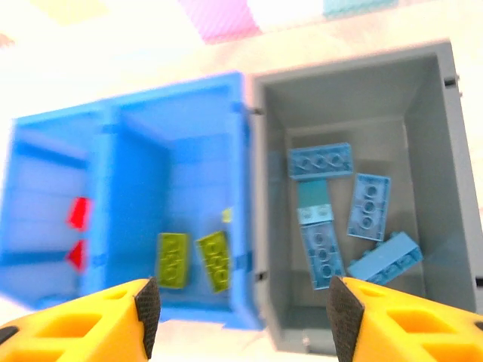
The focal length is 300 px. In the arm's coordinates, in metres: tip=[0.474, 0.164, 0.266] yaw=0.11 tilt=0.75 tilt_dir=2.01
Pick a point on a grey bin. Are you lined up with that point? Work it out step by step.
Grey bin: at (445, 151)
Spot straight below the gripper: (308, 264)
Error right in the image ≈ 0.112 m
Error up in the image ≈ 0.083 m
Image right, in the arm's axes = (cos(yaw), sin(yaw)) = (cos(0.11), sin(0.11)) = (0.994, 0.110)
Image up, in the arm's axes = (-sin(yaw), cos(yaw)) = (-0.110, 0.994)
Move = error right × image right + error up × image up = 0.112 × (0.994, 0.110) + 0.083 × (-0.110, 0.994) = (0.102, 0.095) m
New position = tip + move = (0.474, 0.164) + (0.102, 0.095) = (0.576, 0.259) m
Length of the move = √(0.102² + 0.095²) = 0.139 m
Lined up (within 0.02 m)? 0.139 ≥ 0.02, so no
